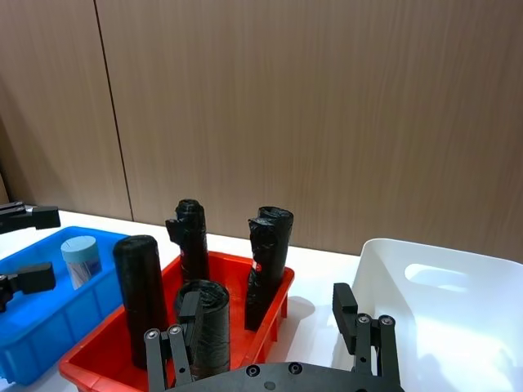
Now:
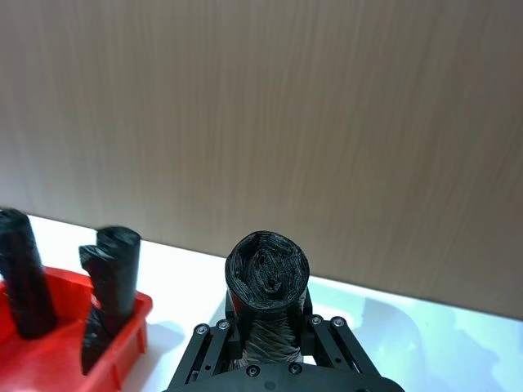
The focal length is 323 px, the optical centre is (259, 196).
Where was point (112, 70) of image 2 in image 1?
[238, 99]
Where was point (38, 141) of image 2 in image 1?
[173, 162]
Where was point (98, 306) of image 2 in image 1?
[258, 270]
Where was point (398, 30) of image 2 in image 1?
[481, 38]
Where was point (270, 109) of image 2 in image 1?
[370, 116]
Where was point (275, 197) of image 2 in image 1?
[376, 191]
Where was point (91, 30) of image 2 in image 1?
[224, 70]
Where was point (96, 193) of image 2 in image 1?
[216, 201]
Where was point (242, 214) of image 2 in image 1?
[345, 209]
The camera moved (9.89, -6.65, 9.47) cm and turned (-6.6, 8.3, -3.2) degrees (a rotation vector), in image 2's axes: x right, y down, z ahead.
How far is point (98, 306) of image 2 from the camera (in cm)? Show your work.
In image 1: (258, 270)
Lens distortion: small
Without the rotation = (258, 270) rotated by (6.6, -8.3, 3.2) degrees = (208, 231)
Shift in x = 208 - 98 = 110 px
Pixels from centre = 208 - 259 = -51 px
Depth = (focal length * move right - pixels from centre * move ahead) / shift = (323 * 9.89 - (-51) * 9.47) / 110 = (3194.47 - (-482.97)) / 110 = 3677.44 / 110 = 33.4 cm
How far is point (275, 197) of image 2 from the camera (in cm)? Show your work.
In image 1: (376, 191)
Lens distortion: small
Without the rotation = (376, 191) rotated by (6.6, -8.3, 3.2) degrees = (327, 160)
Shift in x = 327 - 275 = 52 px
Pixels from centre = 327 - 259 = 68 px
Depth = (focal length * move right - pixels from centre * move ahead) / shift = (323 * 9.89 - 68 * 9.47) / 52 = (3194.47 - 643.96) / 52 = 2550.51 / 52 = 49.0 cm
